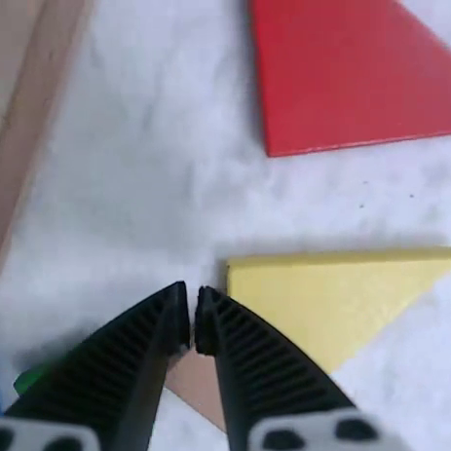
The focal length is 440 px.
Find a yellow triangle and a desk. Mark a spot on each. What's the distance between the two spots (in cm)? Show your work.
Yellow triangle: at (325, 292), depth ~ 12.8 cm
Desk: at (160, 167), depth ~ 12.8 cm
Gap in the image plane ~ 6.0 cm
Depth gap = 12.8 - 12.8 = 0.0 cm
Total distance = sqrt(gap in the image plane**2 + depth gap**2) = sqrt(6.0**2 + 0.0**2) = 6.0 cm
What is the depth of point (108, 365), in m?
0.09
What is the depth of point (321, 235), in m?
0.13
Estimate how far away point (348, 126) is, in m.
0.11
